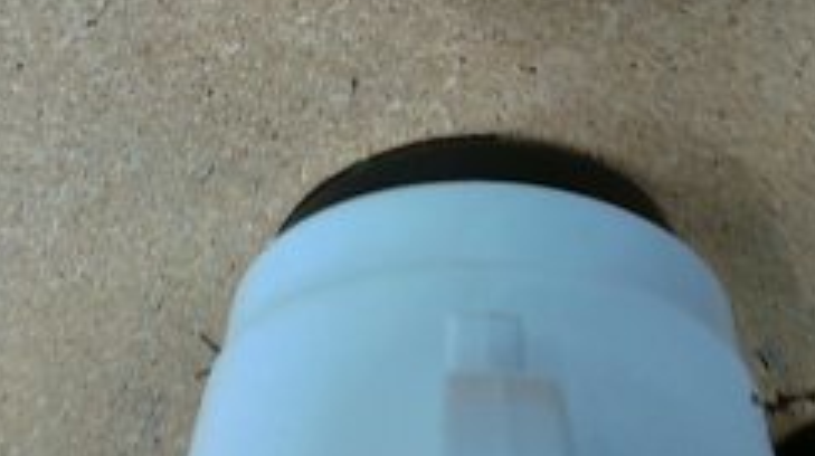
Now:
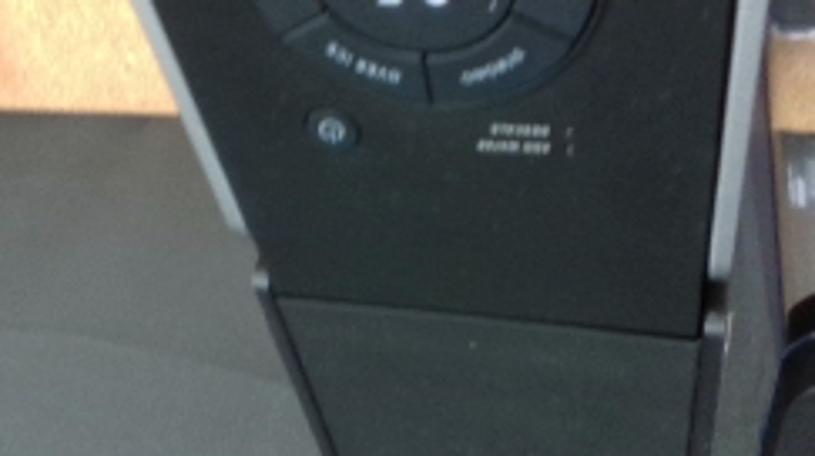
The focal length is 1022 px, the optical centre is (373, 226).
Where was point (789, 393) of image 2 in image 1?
out of view
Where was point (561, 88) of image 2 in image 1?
out of view
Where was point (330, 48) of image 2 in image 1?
out of view
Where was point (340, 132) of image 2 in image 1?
out of view
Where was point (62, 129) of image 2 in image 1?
out of view
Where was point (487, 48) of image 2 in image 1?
out of view
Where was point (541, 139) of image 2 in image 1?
out of view
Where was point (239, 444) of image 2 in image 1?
out of view
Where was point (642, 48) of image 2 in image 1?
out of view
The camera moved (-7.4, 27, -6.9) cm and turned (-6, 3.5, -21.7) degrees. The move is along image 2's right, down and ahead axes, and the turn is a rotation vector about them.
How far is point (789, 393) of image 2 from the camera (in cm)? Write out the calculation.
Match in image 1: out of view, so can't triangulate
Estimated depth ≈ 25.2 cm
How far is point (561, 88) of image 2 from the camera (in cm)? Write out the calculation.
Match in image 1: out of view, so can't triangulate
Estimated depth ≈ 19.3 cm
